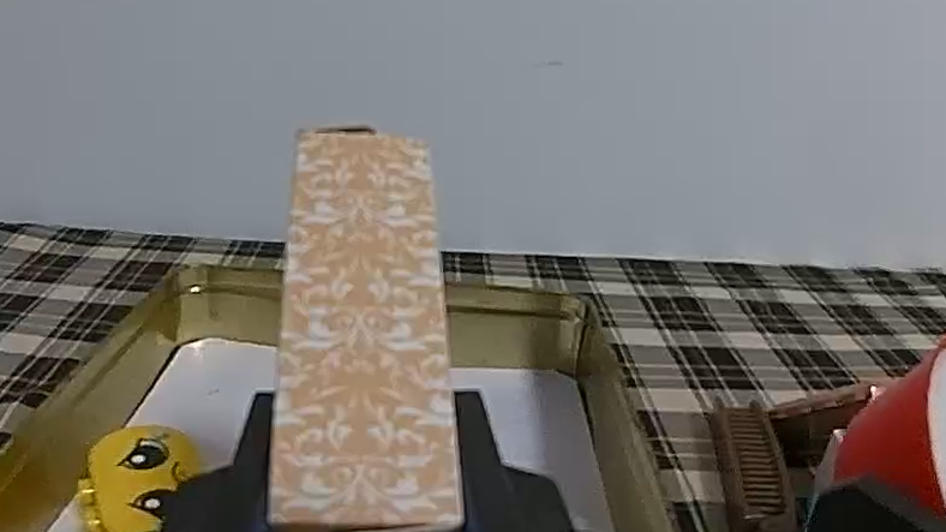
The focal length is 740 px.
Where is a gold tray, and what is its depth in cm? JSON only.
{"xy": [610, 388], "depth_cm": 26.1}
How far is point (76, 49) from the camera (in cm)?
48.8
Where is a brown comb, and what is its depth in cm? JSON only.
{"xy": [754, 472], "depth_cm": 24.6}
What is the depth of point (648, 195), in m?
0.492
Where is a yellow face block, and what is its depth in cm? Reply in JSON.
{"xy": [136, 478], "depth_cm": 20.9}
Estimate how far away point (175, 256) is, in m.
0.485
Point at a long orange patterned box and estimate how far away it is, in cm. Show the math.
Pixel: (364, 358)
Opposite edges: (277, 366), (449, 366)
Span in the image = 449 - 277 = 172 px
True span ≈ 2.4 cm
Distance = focal length · true span / span in the image = 740 · 2.4 / 172 = 10.3 cm
